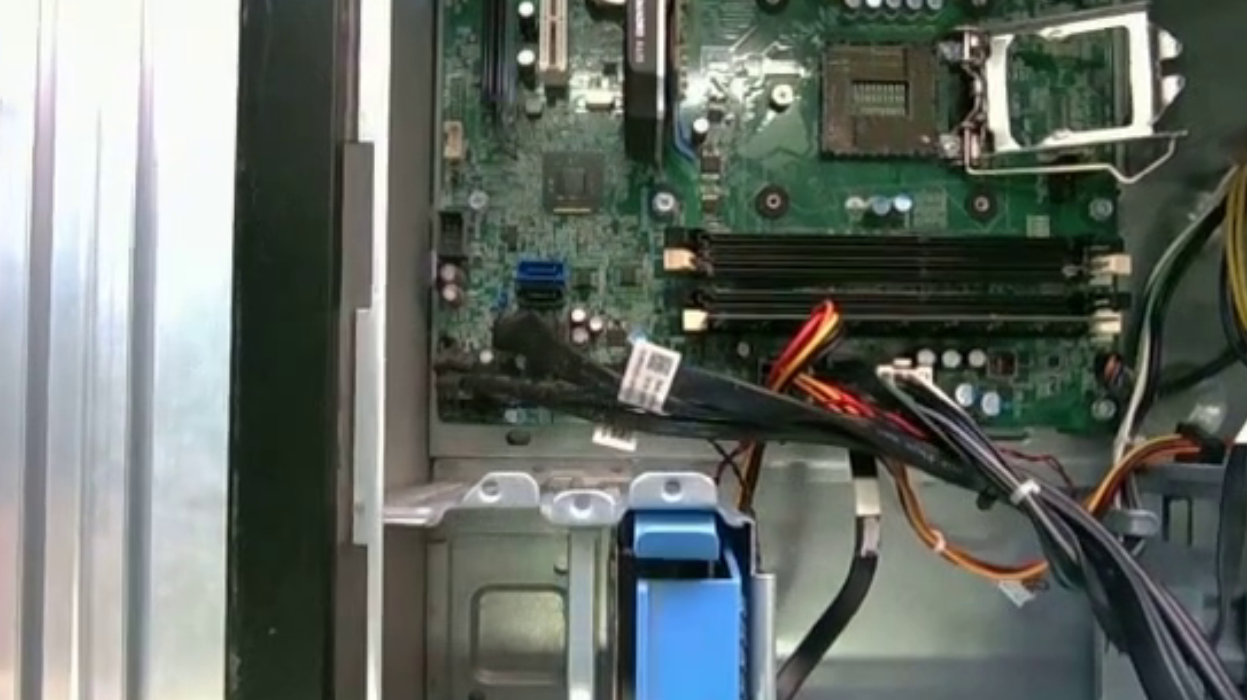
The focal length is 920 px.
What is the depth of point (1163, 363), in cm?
33.3
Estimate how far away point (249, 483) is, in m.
0.164
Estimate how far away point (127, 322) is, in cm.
34.0
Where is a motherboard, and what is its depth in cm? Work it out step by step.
Position in the image: (742, 97)
Opposite edges: (439, 123), (1080, 137)
Apparent span = √((1080 - 439)² + (137 - 123)²) = 641 px
Actual span ≈ 22.2 cm
Distance = focal length × actual span / apparent span = 920 × 22.2 / 641 = 31.9 cm
